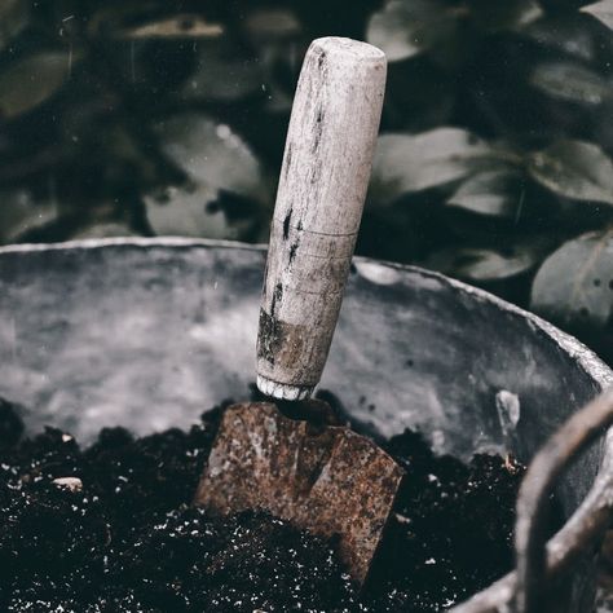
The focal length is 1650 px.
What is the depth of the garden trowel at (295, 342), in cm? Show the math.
Endpoints: (384, 54), (270, 514)
Physical size: about 16.7 cm
Apparent size = sqrt((384 - 270)^2 + (514 - 54)^2) = 474 px
Distance from the camera = focal length * physical size / apparent size = 1650 * 16.7 / 474 = 58.1 cm
